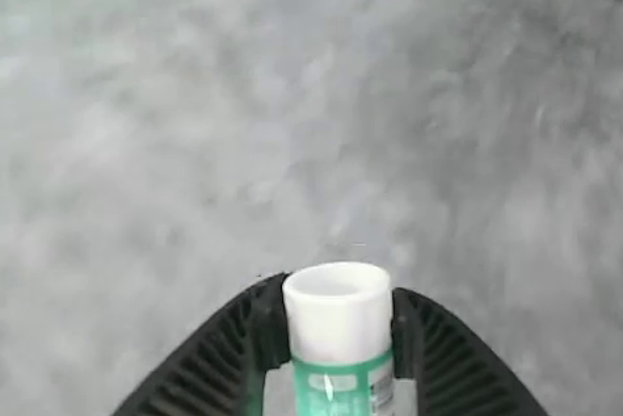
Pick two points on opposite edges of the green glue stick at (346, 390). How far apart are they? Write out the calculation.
Physical size ≈ 2.0 cm
Edge pixels: (295, 394), (392, 388)
Apparent size = sqrt((392 - 295)^2 + (394 - 388)^2) = 97 px
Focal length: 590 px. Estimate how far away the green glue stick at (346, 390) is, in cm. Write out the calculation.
Depth = focal length * physical size / apparent size = 590 * 2.0 / 97 = 12.2 cm
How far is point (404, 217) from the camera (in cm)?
16.0
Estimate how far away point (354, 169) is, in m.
0.155
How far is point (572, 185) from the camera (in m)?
0.157
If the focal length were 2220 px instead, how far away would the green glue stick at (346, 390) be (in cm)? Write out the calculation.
Depth = focal length * physical size / apparent size = 2220 * 2.0 / 97 = 45.8 cm
